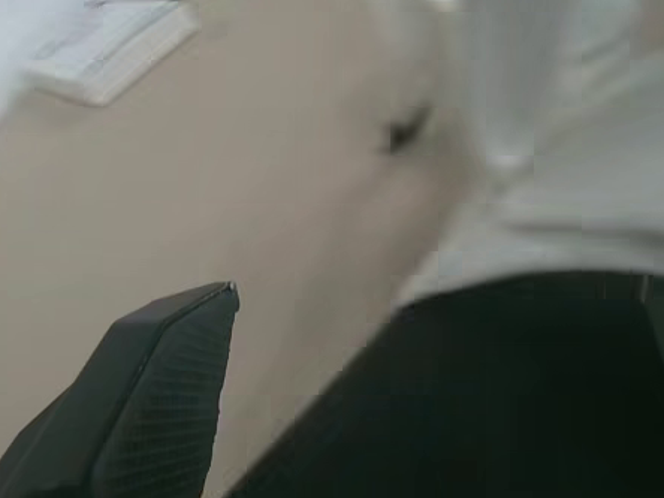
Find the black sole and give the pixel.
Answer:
(480,485)

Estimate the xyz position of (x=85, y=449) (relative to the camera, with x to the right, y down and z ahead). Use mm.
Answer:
(-25, 20, 61)

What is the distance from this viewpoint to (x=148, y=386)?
69 millimetres

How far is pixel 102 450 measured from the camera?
6.1 cm

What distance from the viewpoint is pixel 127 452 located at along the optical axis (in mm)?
65

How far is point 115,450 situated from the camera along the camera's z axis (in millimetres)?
63

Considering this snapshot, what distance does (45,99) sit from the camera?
52.5cm

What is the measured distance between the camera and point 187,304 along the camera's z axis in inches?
3.53

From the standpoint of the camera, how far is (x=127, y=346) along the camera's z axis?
0.07 meters

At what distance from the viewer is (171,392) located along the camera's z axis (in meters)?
0.07
